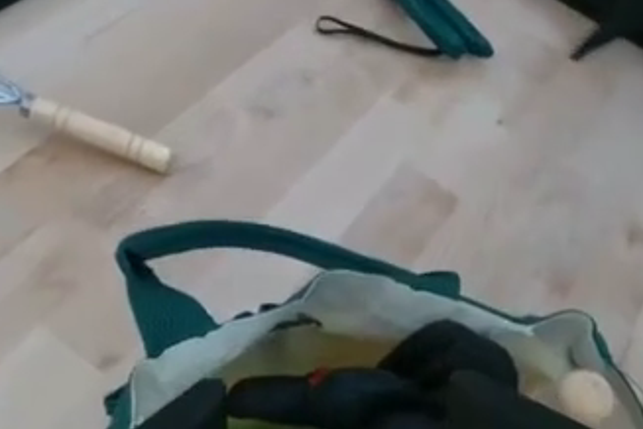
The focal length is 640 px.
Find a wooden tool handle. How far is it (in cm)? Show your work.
Pixel: (109, 138)
Edges: (29, 105), (169, 162)
Size in the image = √((169 − 29)² + (162 − 105)²) = 151 px
Real size ≈ 9.4 cm
Distance = focal length × real size / size in the image = 640 × 9.4 / 151 = 39.8 cm
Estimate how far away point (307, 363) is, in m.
0.238
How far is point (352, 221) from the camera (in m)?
0.425
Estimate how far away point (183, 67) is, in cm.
47.0
